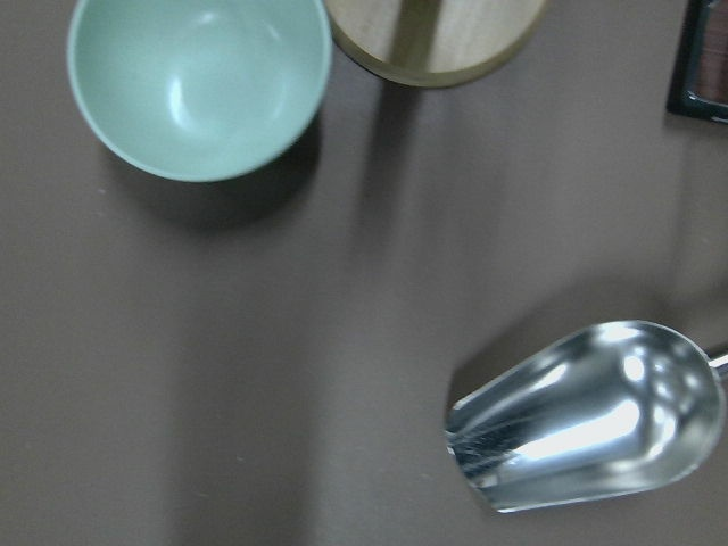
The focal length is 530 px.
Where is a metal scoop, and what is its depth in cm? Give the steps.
Pixel: (612, 412)
Edges: (576, 333), (603, 498)
Size in pixels = sqrt((603 - 576)^2 + (498 - 333)^2) = 167 px
Physical size ≈ 9.8 cm
Depth = focal length * physical size / size in pixels = 530 * 9.8 / 167 = 31.1 cm
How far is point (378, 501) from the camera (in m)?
0.325
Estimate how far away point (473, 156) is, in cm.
32.5
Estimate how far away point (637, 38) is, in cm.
32.5
